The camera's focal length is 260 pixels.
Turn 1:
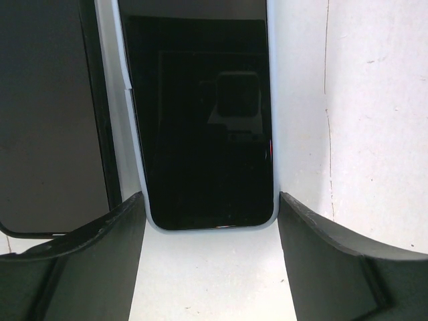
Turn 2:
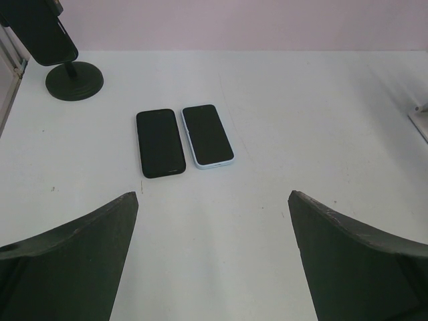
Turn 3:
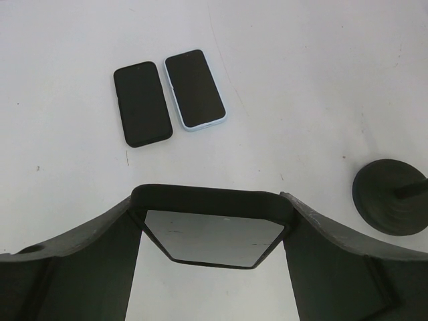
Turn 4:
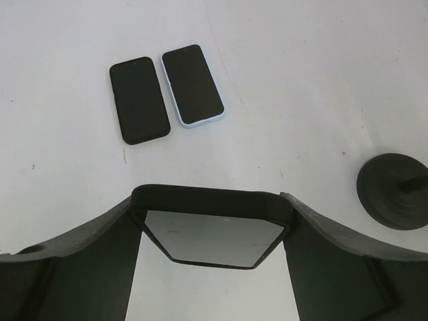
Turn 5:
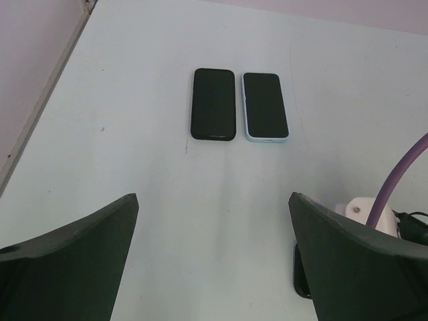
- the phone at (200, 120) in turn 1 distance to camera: 0.131 meters
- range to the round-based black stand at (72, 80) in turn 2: 0.534 meters
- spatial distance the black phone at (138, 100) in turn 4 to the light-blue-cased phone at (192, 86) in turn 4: 0.090 meters
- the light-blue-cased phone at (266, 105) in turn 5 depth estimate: 0.460 meters
